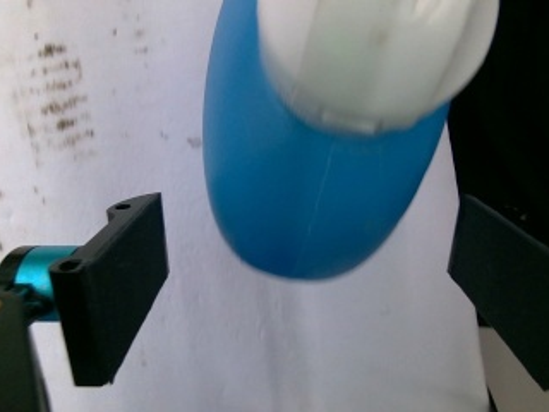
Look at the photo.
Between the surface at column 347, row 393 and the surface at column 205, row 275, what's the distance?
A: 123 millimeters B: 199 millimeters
A
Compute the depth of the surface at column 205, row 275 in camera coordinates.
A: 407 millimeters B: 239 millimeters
B
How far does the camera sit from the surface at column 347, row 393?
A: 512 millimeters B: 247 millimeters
B
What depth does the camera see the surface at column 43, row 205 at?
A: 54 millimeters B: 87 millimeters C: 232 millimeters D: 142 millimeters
C
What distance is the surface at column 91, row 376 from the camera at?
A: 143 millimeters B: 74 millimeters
B
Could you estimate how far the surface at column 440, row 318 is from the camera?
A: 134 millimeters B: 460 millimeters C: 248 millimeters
C
